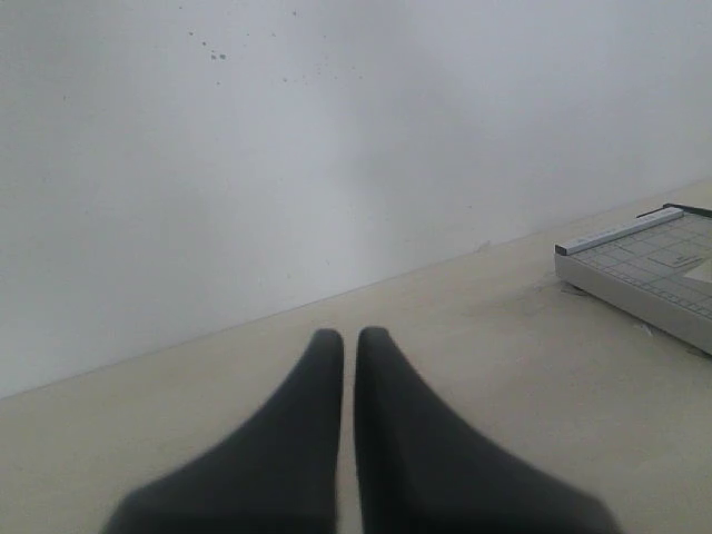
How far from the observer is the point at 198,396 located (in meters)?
0.565

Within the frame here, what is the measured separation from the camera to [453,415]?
79 mm

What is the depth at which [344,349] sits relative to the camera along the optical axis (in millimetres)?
102

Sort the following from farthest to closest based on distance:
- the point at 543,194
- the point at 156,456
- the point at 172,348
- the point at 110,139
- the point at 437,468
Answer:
the point at 543,194 → the point at 172,348 → the point at 110,139 → the point at 156,456 → the point at 437,468

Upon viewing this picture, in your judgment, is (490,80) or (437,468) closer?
(437,468)

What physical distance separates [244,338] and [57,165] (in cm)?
28.1

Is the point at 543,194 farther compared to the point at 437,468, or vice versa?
the point at 543,194

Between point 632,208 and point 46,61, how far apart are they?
757 mm

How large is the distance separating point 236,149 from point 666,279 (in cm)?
46.8

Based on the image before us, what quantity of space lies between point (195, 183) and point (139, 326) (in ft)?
0.619

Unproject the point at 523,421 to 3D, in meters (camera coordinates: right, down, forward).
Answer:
(0.132, 0.140, 0.430)

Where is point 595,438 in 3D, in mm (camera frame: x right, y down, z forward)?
(174, 141, 397)

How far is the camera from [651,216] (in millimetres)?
644

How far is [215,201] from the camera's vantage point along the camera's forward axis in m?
0.645

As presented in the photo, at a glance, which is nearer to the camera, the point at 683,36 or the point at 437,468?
the point at 437,468

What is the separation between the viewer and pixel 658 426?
39.6 cm

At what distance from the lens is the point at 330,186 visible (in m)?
0.678

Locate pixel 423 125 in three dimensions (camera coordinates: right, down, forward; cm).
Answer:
(8.7, -14.7, 68.8)

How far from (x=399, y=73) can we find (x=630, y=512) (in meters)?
0.503

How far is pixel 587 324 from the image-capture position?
0.538 metres

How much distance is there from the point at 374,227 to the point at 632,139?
392mm

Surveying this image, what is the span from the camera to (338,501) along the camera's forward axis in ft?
1.281

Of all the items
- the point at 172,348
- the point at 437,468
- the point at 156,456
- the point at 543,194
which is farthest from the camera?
the point at 543,194
